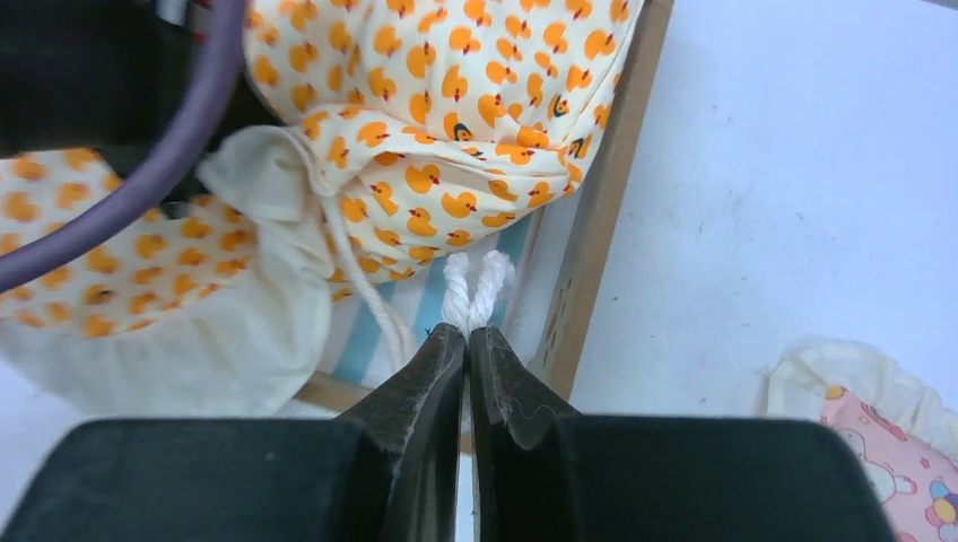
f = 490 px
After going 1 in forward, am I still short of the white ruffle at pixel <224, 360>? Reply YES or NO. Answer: YES.
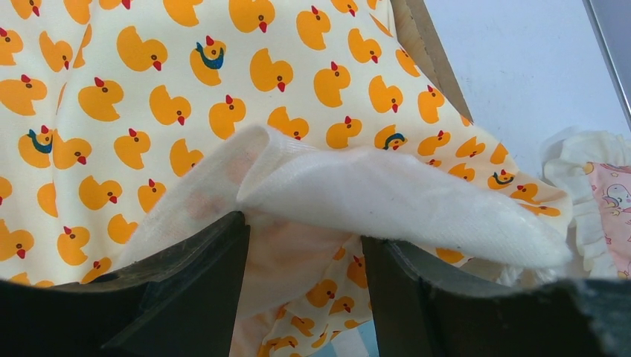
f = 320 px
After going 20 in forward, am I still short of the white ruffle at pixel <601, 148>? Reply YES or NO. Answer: NO.
